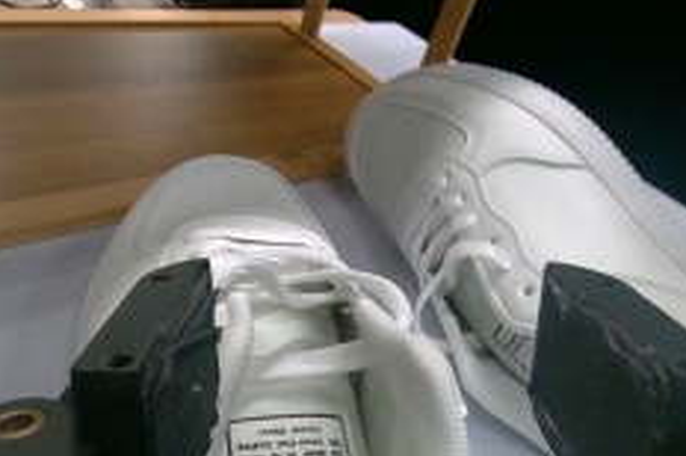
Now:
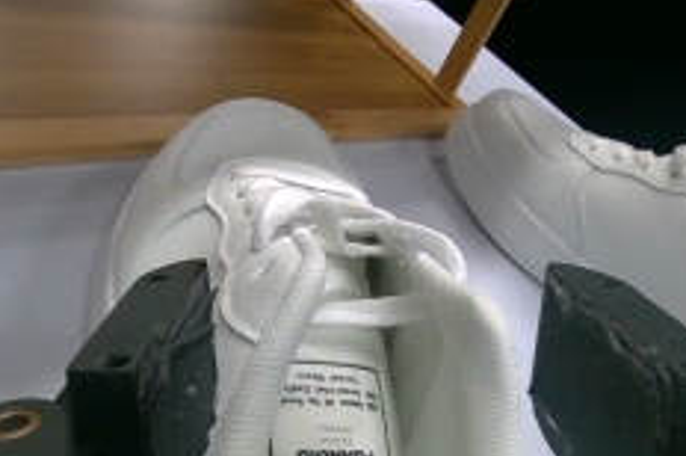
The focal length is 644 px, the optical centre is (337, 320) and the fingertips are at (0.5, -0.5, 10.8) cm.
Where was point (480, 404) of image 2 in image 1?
[426, 447]
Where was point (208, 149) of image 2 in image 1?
[165, 214]
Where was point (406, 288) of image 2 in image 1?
[356, 334]
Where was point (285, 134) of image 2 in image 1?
[242, 188]
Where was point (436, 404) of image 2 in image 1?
[397, 445]
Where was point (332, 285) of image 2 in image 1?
[288, 337]
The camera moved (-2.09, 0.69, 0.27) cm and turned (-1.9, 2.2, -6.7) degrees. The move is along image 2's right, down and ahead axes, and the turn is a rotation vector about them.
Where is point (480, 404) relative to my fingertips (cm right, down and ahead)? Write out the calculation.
Same point in image 1: (426, 447)
Lens distortion: small
Corrected for the turn = (426, 447) rotated by (1.9, -2.2, 6.7) degrees = (387, 432)
Disparity in x = 387 − 480 = -93 px
Pixels from centre = 387 − 337 = 50 px
Depth = (focal length × move right − pixels from centre × move ahead) ÷ disparity = (644 × (-2.09) − 50 × 0.27) ÷ (-93) = (-1345.96 − 13.5) ÷ (-93) = -1359.46 ÷ (-93) = 14.6 cm
Right of the camera = (x − centre x) × depth ÷ focal length = (480 − 337) × 14.6 ÷ 644 = 3.2 cm
Down from the camera = (y − centre y) × depth ÷ focal length = (404 − 320) × 14.6 ÷ 644 = 1.9 cm
Offset = (right, down, depth) − fingertips = (3.2, 1.9, 14.6) − (0.5, -0.5, 10.8) = (2.7, 2.4, 3.8) cm
Between the fingers? no
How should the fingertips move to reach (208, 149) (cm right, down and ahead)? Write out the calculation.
Same point in image 1: (165, 214)
Lens distortion: small
Corrected for the turn = (165, 214) rotated by (1.9, -2.2, 6.7) degrees = (152, 170)
Disparity in x = 152 − 208 = -56 px
Pixels from centre = 152 − 337 = -185 px
Depth = (focal length × move right − pixels from centre × move ahead) ÷ disparity = (644 × (-2.09) − (-185) × 0.27) ÷ (-56) = (-1345.96 − (-49.95)) ÷ (-56) = -1296.01 ÷ (-56) = 23.1 cm
Right of the camera = (x − centre x) × depth ÷ focal length = (208 − 337) × 23.1 ÷ 644 = -4.6 cm
Down from the camera = (y − centre y) × depth ÷ focal length = (149 − 320) × 23.1 ÷ 644 = -6.1 cm
Offset = (right, down, depth) − fingertips = (-4.6, -6.1, 23.1) − (0.5, -0.5, 10.8) = (-5.1, -5.6, 12.3) cm
Between the fingers? no
